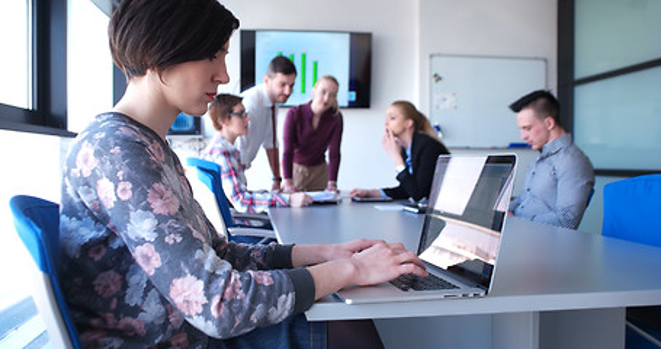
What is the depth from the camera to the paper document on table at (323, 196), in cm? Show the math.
Edges: (310, 197), (340, 196)
Actual size parallel to the image plane ≈ 15.5 cm
Size in the image = √((340 - 310)² + (197 - 196)²) = 30 px
Focal length ≈ 500 px
Distance from the camera = focal length × actual size / size in the image = 500 × 15.5 / 30 = 258.3 cm
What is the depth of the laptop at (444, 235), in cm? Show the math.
Edges: (337, 295), (516, 156)
Actual size parallel to the image plane ≈ 40.2 cm
Size in the image = √((516 - 337)² + (295 - 156)²) = 227 px
Distance from the camera = focal length × actual size / size in the image = 500 × 40.2 / 227 = 88.5 cm
